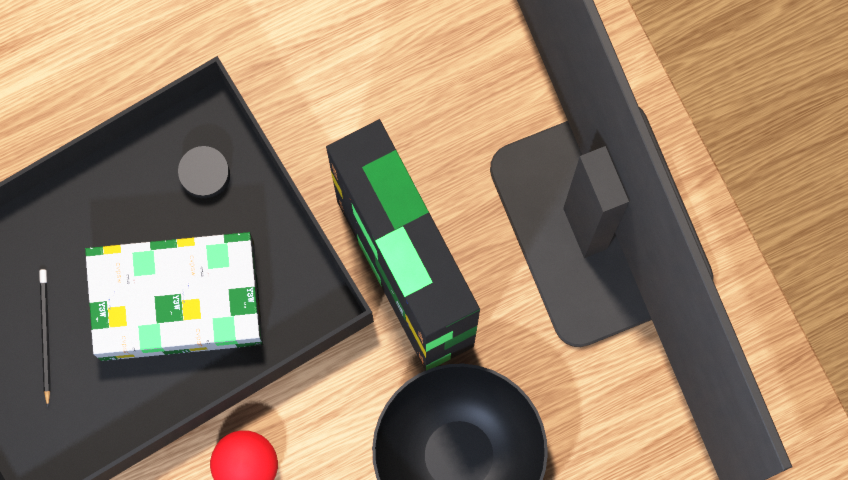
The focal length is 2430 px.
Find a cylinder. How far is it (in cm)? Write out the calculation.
Pixel: (204, 172)
Edges: (192, 149), (216, 196)
Apparent size = sqrt((216 - 192)^2 + (196 - 149)^2) = 53 px
Actual size: about 5.4 cm
Depth = focal length * actual size / apparent size = 2430 * 5.4 / 53 = 247.6 cm
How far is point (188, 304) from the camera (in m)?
2.387
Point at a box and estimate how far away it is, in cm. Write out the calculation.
Pixel: (173, 296)
Edges: (90, 304), (257, 288)
Apparent size = sqrt((257 - 90)^2 + (304 - 288)^2) = 168 px
Actual size: about 16.5 cm
Depth = focal length * actual size / apparent size = 2430 * 16.5 / 168 = 238.7 cm
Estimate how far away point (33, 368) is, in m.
2.437
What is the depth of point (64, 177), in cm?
246.9
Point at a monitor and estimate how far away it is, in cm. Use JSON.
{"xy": [626, 238], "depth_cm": 229.9}
